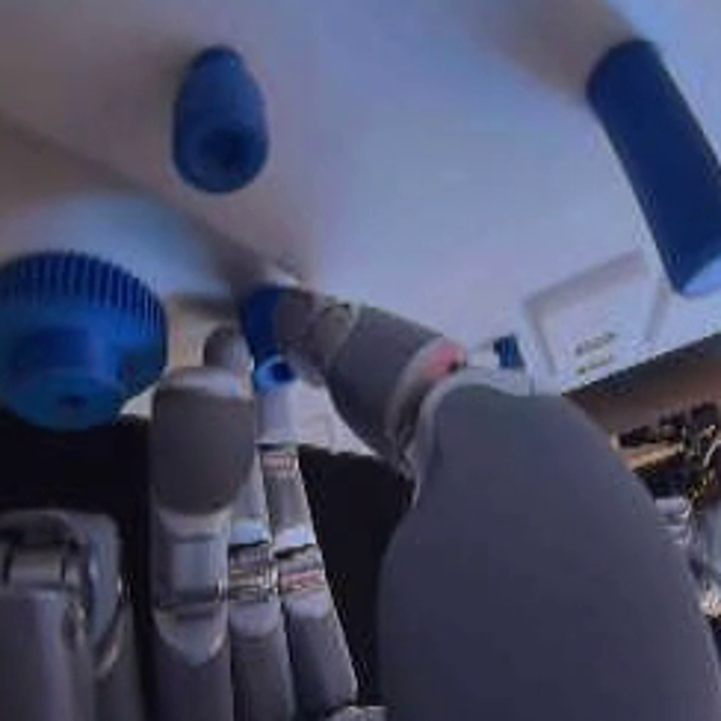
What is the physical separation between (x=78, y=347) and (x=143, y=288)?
2.2 centimetres

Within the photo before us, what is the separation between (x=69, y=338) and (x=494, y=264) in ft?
0.425

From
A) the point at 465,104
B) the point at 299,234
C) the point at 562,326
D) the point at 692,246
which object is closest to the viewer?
the point at 692,246

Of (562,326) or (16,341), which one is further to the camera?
(562,326)

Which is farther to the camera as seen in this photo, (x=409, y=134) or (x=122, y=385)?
(x=122, y=385)

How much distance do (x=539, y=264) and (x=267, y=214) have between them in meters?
0.096

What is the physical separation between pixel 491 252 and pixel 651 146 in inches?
2.70

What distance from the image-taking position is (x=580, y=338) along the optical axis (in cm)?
18.4

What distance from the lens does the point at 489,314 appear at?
166 millimetres

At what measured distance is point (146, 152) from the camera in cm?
6.2

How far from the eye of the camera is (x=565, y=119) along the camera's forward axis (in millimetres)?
75

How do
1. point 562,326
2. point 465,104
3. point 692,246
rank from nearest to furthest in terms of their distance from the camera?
point 692,246 → point 465,104 → point 562,326

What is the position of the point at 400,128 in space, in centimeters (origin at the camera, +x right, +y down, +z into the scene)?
(0.7, -3.6, 7.5)

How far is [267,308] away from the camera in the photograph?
11.3 centimetres

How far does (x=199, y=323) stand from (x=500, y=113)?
0.100 m

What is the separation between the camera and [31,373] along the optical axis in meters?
0.086

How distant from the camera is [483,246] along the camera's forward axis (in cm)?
11.9

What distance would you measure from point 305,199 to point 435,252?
0.046 metres

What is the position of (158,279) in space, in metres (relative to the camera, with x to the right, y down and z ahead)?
(-0.056, -0.020, 0.104)

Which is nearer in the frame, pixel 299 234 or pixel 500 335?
pixel 299 234

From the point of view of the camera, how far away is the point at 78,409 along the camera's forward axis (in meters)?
0.107

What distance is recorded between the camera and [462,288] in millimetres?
142

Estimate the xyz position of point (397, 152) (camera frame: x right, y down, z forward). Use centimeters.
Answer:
(0.7, -3.5, 8.0)
